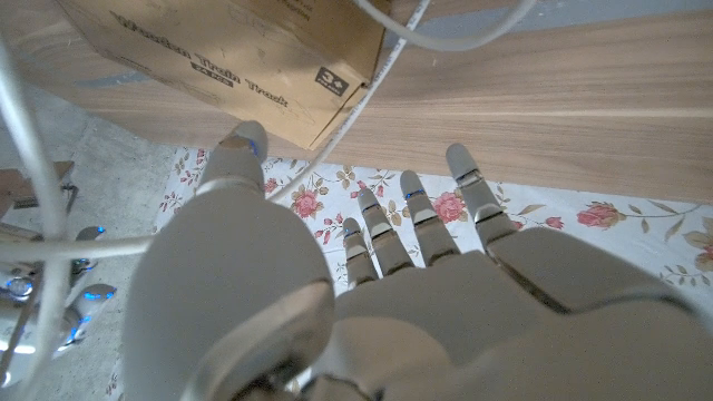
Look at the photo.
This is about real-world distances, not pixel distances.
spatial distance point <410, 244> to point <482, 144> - 0.175 metres
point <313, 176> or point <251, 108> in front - point <251, 108>
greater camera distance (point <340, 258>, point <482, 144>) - point <340, 258>
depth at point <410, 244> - 0.406 metres
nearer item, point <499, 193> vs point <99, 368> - point <499, 193>
